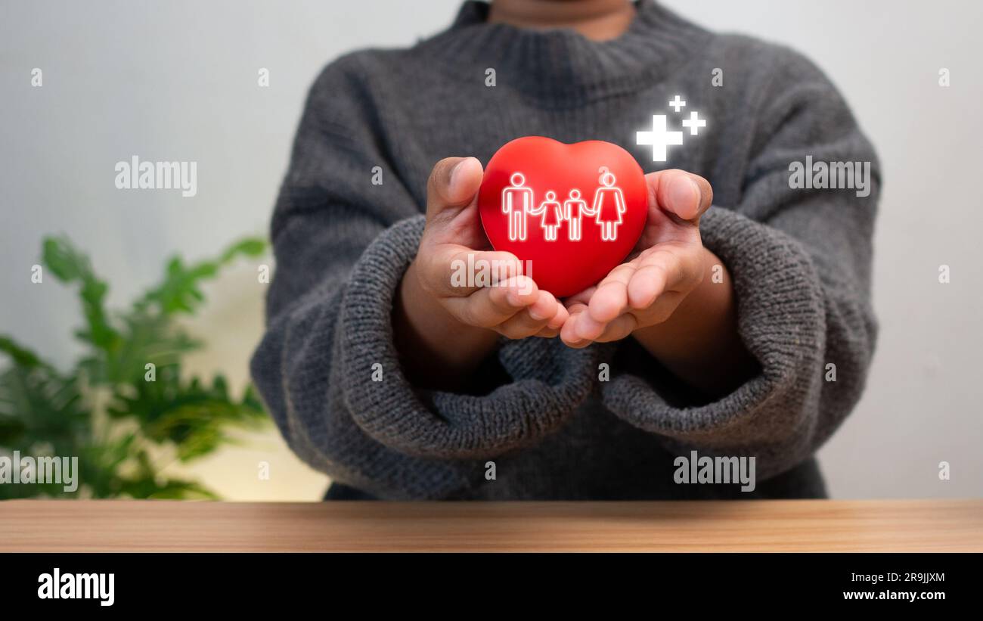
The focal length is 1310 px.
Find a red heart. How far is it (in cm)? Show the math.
Location: (559, 214)
Edges: (482, 187), (641, 228)
Apparent size = sqrt((641 - 482)**2 + (228 - 187)**2) = 164 px
Real size ~ 8.7 cm
Distance = focal length * real size / apparent size = 1310 * 8.7 / 164 = 69.5 cm
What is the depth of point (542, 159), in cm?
69.1
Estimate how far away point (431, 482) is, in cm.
84.0
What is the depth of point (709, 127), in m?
0.980
